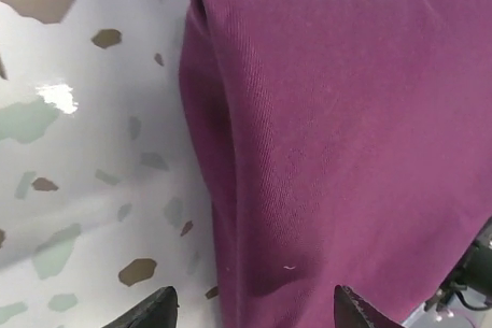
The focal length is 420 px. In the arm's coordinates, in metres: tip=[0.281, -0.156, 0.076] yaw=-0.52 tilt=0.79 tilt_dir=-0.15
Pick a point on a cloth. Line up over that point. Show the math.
Cloth: pixel (364, 104)
Spot straight below the gripper: (254, 288)
Offset right in the picture ≈ 0.052 m
Offset up in the picture ≈ 0.055 m
Picture right, in the arm's axes = (cos(yaw), sin(yaw)) = (cos(-0.52), sin(-0.52)) = (0.868, -0.497)
Picture up, in the arm's axes = (-sin(yaw), cos(yaw)) = (0.497, 0.868)
Move = offset right × picture right + offset up × picture up = 0.052 × (0.868, -0.497) + 0.055 × (0.497, 0.868) = (0.072, 0.022) m
Goal = tip + move = (0.281, -0.156) + (0.072, 0.022) = (0.353, -0.134) m
Length of the move = √(0.072² + 0.022²) = 0.075 m
Lined up already (within 0.02 m)? 0.075 ≥ 0.02, so no
